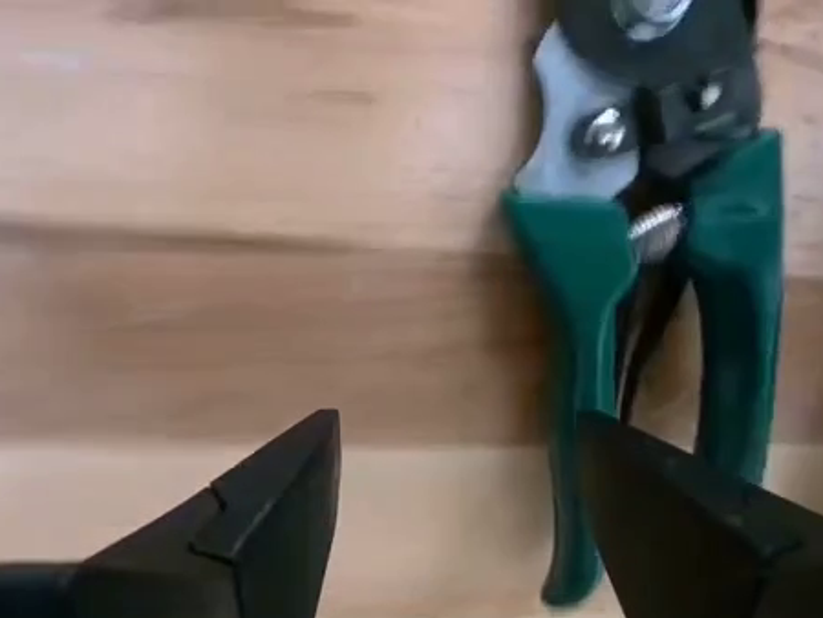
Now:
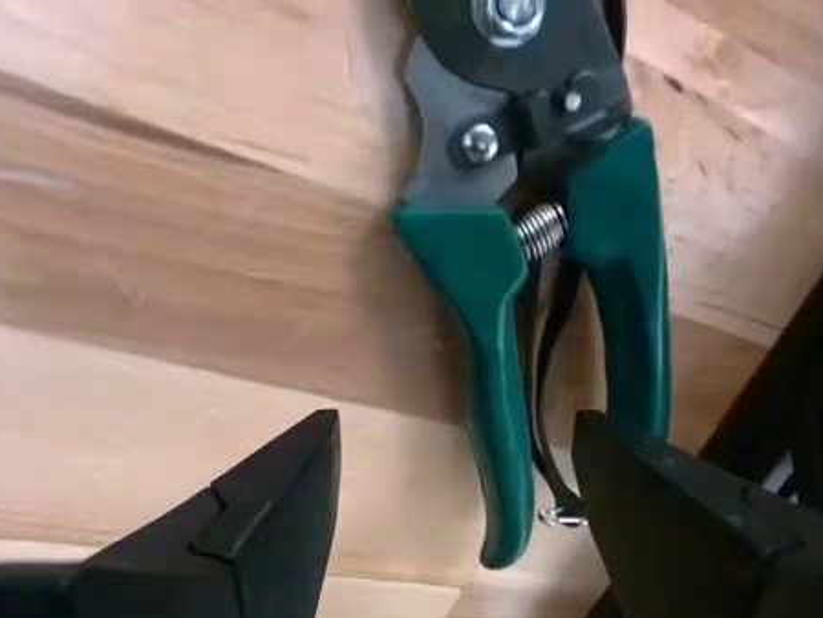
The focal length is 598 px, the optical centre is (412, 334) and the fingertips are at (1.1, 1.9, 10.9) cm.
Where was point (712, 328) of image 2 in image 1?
out of view
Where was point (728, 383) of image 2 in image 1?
out of view
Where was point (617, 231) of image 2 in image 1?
[736, 237]
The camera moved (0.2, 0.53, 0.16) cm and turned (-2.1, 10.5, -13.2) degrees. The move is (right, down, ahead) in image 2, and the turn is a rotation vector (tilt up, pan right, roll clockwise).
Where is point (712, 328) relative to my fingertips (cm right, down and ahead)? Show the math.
Same point in image 1: out of view, so can't triangulate
Depth by eye ≈ 15.4 cm
Right of the camera = (x − centre x) × depth / focal length = (712 − 412) × 15.4 / 598 = 7.7 cm
Down from the camera = (y − centre y) × depth / focal length = (328 − 334) × 15.4 / 598 = -0.2 cm
From the fingertips = (right, down, depth) − fingertips = (7.7, -0.2, 15.4) − (1.1, 1.9, 10.9) = (6.6, -2.1, 4.5) cm
Would the fingertips close on that exact spot? no
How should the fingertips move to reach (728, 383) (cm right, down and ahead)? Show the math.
Same point in image 1: out of view, so can't triangulate
Depth by eye ≈ 16.6 cm
Right of the camera = (x − centre x) × depth / focal length = (728 − 412) × 16.6 / 598 = 8.8 cm
Down from the camera = (y − centre y) × depth / focal length = (383 − 334) × 16.6 / 598 = 1.4 cm
From the fingertips = (right, down, depth) − fingertips = (8.8, 1.4, 16.6) − (1.1, 1.9, 10.9) = (7.7, -0.5, 5.7) cm
Would the fingertips close on that exact spot? no
